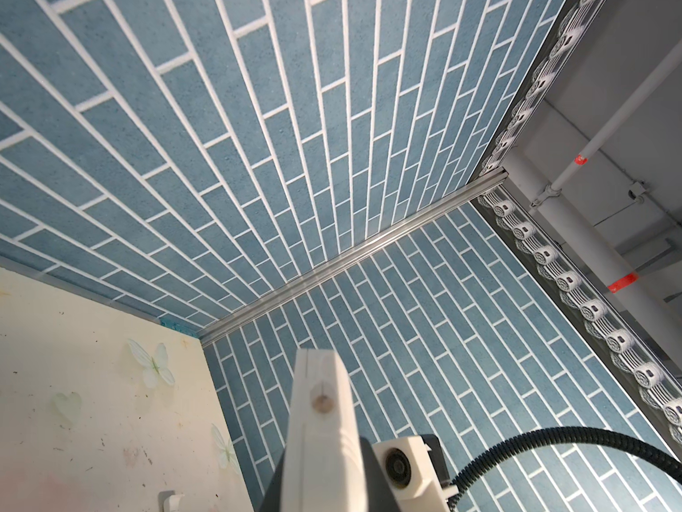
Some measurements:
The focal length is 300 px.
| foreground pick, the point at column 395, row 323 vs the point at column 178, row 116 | point at column 178, row 116 |
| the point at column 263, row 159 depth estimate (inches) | 17 |
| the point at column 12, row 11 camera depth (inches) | 9 |
